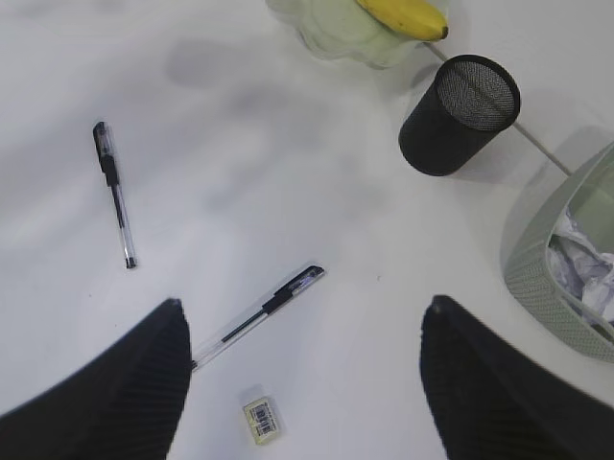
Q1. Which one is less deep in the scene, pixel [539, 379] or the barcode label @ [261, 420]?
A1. pixel [539, 379]

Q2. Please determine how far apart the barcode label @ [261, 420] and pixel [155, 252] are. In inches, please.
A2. 7.1

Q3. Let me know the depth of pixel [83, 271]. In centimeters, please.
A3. 43.2

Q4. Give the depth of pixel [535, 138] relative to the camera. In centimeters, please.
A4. 55.4

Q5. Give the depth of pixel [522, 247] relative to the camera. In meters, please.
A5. 0.457

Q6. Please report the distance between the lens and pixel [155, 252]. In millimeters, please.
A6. 447

